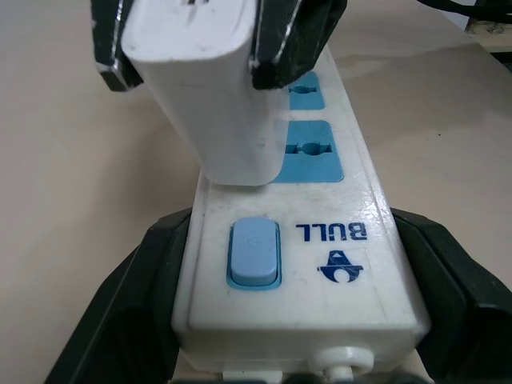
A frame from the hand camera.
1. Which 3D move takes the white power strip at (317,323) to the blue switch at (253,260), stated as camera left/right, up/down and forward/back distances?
0.5 inches left, 0.5 inches up, 0.3 inches forward.
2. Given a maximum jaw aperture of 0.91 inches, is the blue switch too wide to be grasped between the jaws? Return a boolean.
False
